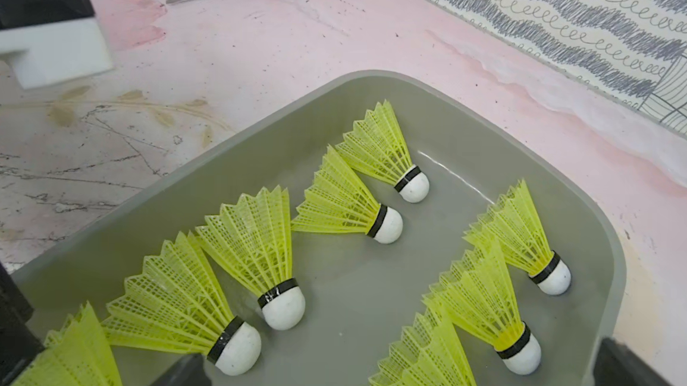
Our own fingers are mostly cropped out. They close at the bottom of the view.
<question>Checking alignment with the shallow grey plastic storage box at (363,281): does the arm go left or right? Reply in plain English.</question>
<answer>Left, no doubt.</answer>
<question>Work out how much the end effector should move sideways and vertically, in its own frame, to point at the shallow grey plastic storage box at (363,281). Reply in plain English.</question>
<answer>Move 2.8 cm left and 12.5 cm down.</answer>
